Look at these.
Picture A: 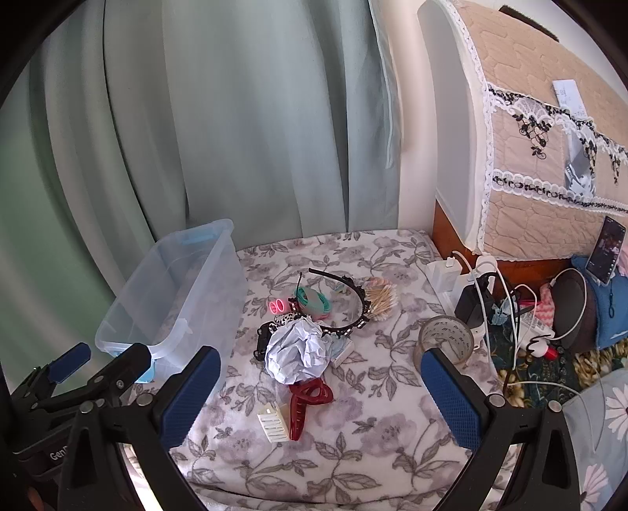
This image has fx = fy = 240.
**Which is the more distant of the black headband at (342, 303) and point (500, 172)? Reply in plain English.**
The black headband at (342, 303) sits farther back.

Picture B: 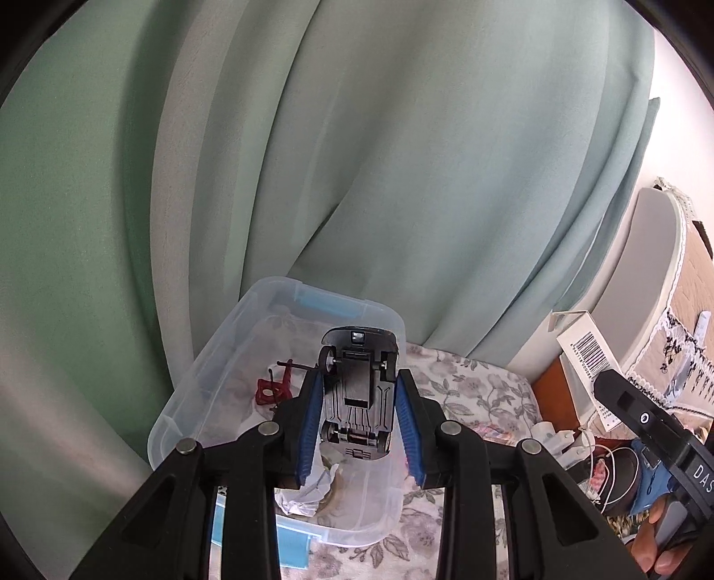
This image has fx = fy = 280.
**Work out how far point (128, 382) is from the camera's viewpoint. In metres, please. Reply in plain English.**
Looks like 0.297m.

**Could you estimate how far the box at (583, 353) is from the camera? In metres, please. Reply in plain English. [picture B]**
Roughly 0.114m from the viewpoint.

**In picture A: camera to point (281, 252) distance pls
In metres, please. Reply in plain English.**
Close to 0.615m.

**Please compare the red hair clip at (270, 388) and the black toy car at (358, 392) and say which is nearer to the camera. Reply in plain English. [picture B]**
It looks like the black toy car is nearer.

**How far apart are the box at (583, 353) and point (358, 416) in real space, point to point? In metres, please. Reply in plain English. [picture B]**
That's roughly 0.130m.

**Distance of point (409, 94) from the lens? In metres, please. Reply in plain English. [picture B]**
0.268m from the camera.

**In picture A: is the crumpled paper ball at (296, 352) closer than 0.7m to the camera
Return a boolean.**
True

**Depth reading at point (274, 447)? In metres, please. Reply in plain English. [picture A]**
Point (274, 447) sits about 0.275m away.

